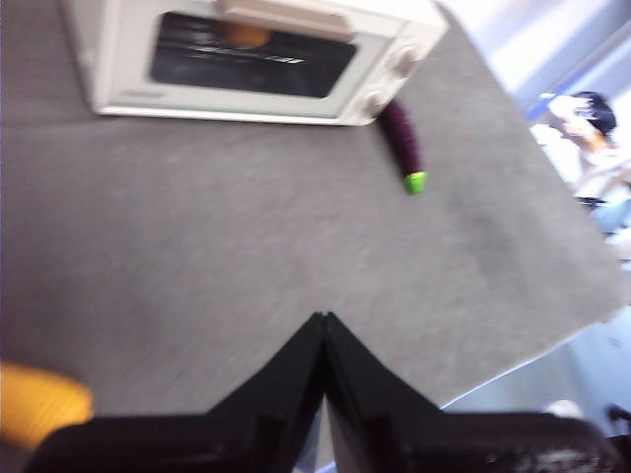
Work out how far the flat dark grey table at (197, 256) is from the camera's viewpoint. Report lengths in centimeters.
45.6
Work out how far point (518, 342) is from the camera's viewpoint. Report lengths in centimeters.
61.6
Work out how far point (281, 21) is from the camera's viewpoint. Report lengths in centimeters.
39.0
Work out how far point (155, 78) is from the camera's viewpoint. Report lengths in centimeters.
43.6
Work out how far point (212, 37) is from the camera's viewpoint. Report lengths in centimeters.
41.6
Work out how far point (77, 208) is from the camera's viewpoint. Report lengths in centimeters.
42.4
